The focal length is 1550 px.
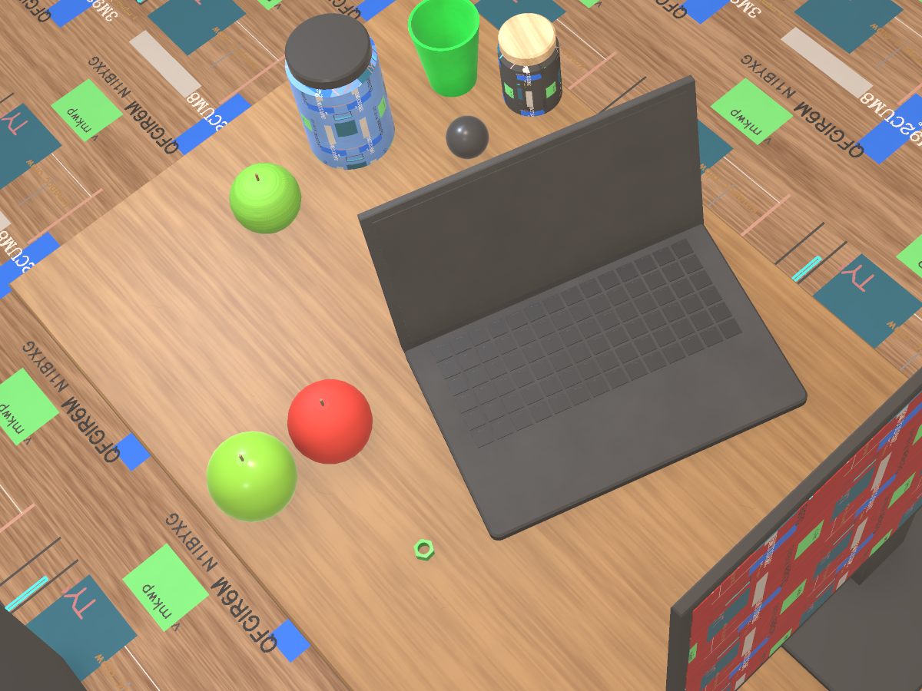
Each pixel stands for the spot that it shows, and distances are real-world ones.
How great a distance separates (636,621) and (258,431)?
0.367 m

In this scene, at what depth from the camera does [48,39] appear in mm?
2680

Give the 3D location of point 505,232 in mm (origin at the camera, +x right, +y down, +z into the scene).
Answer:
(39, -100, 1362)

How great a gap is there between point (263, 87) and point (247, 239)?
1120mm

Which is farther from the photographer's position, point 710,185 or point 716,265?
point 710,185

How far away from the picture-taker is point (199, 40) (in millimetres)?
2645

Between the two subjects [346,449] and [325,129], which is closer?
[346,449]

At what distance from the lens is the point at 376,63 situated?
1.447 m

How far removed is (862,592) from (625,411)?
0.256 meters

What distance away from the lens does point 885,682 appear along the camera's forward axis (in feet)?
4.099

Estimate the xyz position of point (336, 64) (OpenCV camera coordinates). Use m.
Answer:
(-0.115, -0.259, 1.425)

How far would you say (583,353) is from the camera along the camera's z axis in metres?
1.411

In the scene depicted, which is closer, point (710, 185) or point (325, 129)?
point (325, 129)

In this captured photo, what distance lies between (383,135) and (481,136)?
0.097 m

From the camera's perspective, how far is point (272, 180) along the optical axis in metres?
1.474

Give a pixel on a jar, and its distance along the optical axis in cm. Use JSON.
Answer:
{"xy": [529, 64], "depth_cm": 147.7}

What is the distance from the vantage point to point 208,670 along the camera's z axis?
212.9cm

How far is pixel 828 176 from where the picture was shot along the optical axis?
7.852 feet
